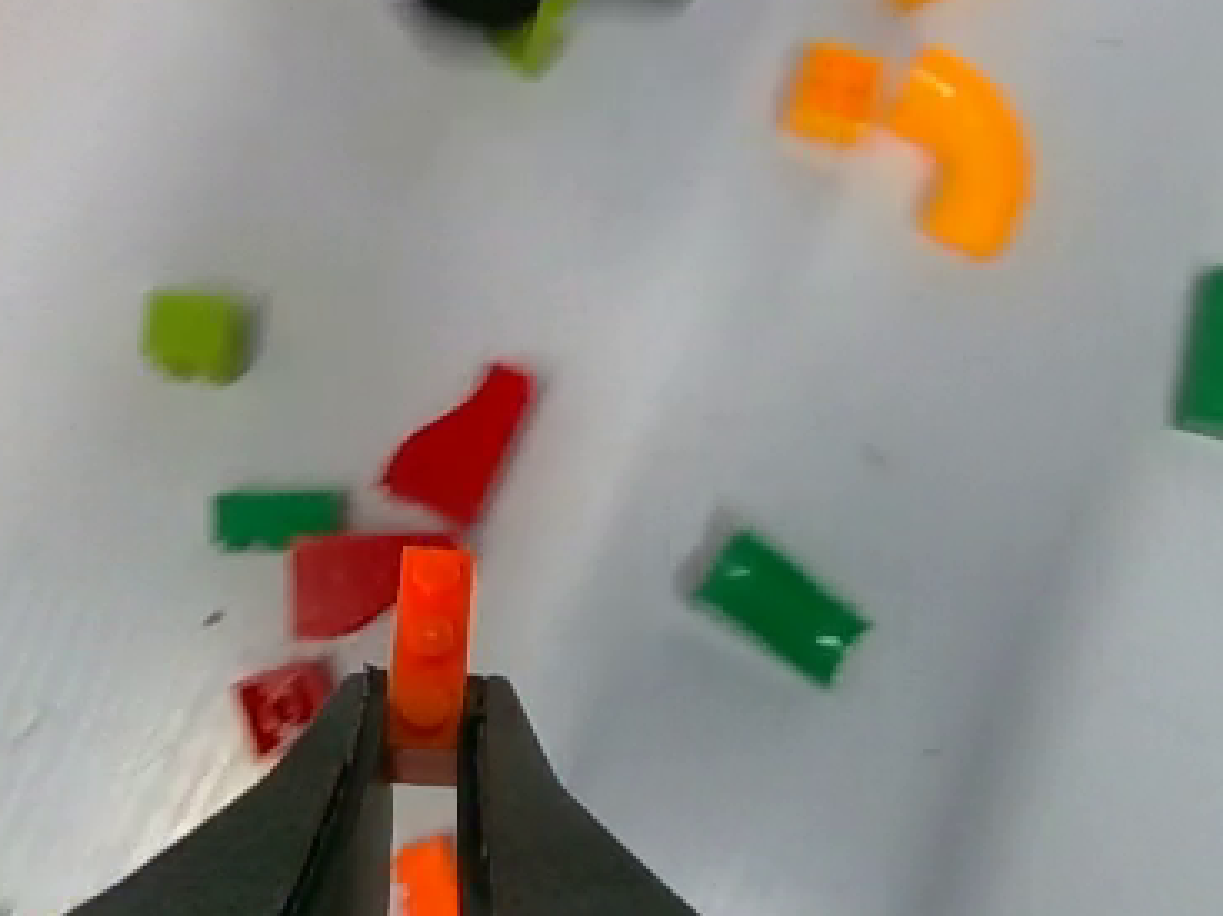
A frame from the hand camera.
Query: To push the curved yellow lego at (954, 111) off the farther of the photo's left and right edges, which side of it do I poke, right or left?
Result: right
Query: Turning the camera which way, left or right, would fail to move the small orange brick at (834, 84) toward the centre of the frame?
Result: left
